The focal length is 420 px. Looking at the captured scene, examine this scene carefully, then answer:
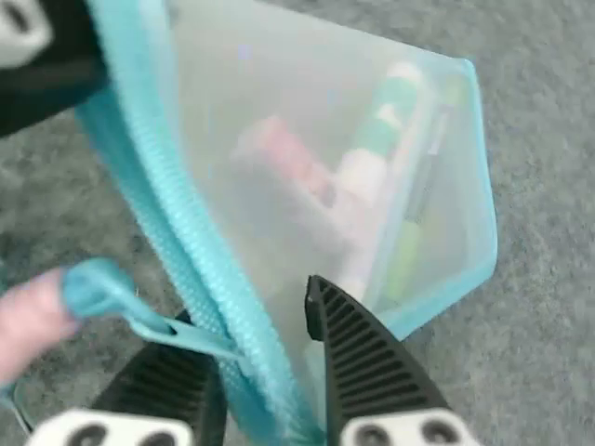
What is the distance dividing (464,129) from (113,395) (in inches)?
9.41

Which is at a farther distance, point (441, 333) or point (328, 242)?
point (441, 333)

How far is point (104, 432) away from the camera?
7.2 centimetres

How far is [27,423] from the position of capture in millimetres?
165

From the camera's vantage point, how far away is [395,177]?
0.732 ft

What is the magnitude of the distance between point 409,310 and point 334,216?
0.212 feet

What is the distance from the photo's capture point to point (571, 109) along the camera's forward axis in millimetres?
288

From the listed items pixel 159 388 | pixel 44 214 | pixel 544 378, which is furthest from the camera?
pixel 544 378

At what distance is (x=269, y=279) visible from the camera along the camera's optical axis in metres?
0.186

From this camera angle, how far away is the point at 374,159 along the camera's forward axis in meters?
0.219

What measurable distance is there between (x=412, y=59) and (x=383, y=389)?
8.32 inches

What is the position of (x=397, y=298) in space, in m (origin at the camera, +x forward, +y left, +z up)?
(0.215, -0.046, -0.039)

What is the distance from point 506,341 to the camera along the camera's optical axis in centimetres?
24.4

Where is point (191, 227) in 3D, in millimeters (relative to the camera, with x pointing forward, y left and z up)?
(96, 26, -1)

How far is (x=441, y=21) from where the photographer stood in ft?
0.850

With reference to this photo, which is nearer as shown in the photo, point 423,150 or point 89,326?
point 89,326

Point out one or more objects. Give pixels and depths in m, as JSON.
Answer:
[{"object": "pale green pen", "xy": [410, 252], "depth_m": 0.221}]

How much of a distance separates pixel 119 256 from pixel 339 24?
16.8 cm
